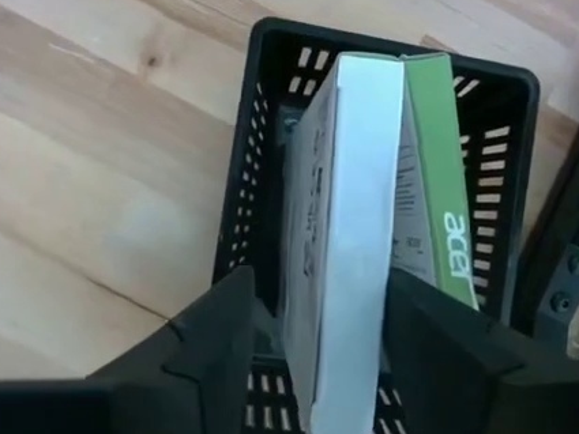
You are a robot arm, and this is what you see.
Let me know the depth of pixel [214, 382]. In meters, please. I'd say 0.06m.
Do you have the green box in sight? yes
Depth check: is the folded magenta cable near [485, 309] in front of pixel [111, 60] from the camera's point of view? There isn't a folded magenta cable in this view.
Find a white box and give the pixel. [342, 230]
